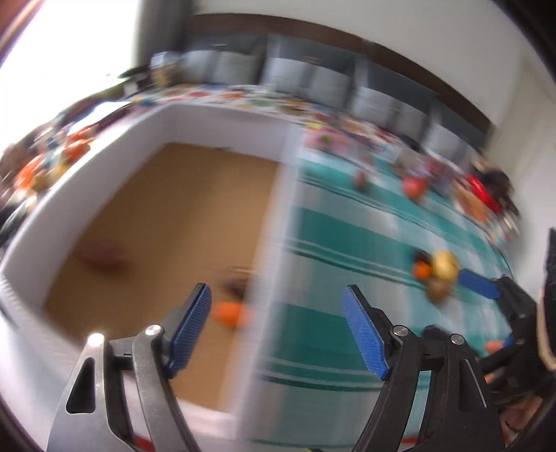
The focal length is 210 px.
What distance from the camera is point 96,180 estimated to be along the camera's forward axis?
0.242m

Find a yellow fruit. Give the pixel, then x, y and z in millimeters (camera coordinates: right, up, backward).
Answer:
(443, 266), at (306, -73, -304)

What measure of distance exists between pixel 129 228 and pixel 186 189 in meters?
0.119

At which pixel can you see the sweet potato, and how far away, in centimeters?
(103, 256), 21.2 centimeters

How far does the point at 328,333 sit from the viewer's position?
236mm

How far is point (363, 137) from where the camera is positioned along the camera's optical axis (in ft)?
3.053

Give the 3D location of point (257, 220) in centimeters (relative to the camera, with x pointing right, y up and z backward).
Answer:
(-3.1, 0.8, -32.7)

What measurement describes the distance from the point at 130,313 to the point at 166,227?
0.439 feet

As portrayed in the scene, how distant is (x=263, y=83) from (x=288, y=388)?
134.2 cm

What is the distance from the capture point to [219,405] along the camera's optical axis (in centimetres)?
15.4

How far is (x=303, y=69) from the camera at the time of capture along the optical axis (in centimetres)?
103.9

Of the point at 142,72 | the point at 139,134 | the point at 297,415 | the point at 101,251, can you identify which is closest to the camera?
the point at 297,415

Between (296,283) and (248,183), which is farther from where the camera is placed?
(248,183)

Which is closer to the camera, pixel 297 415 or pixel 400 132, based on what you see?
pixel 297 415

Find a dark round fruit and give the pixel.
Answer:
[238,284]

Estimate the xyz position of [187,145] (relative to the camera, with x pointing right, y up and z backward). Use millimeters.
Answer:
(-202, 182, -431)

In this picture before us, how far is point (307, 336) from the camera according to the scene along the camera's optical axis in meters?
0.229

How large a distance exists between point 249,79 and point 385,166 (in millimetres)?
1073

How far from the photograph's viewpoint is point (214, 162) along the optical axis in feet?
1.333

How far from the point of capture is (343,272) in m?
0.300

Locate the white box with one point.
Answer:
(275, 223)
